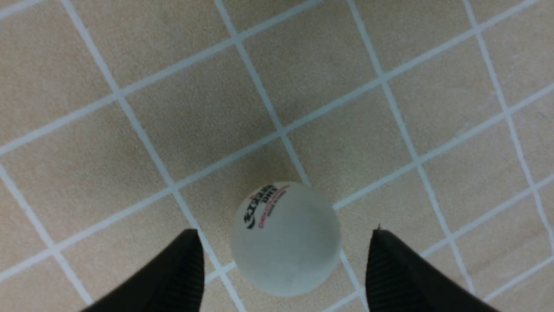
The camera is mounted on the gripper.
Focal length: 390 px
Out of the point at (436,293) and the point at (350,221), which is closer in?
the point at (436,293)
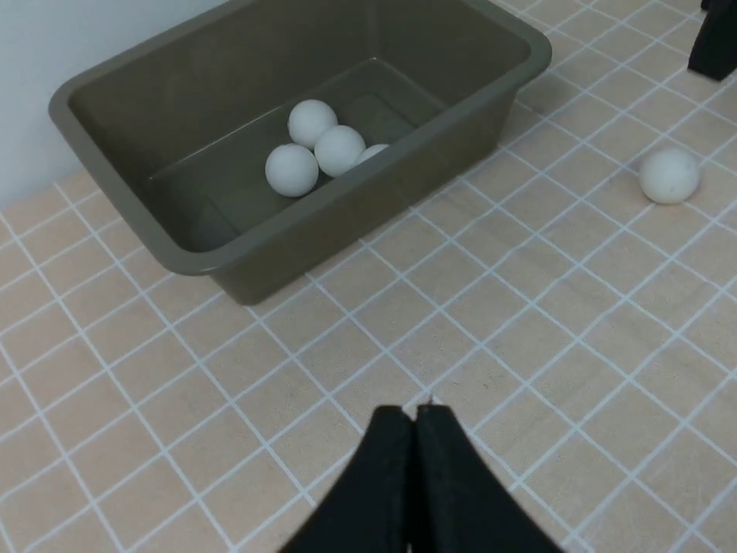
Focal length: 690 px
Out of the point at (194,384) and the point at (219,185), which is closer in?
the point at (194,384)
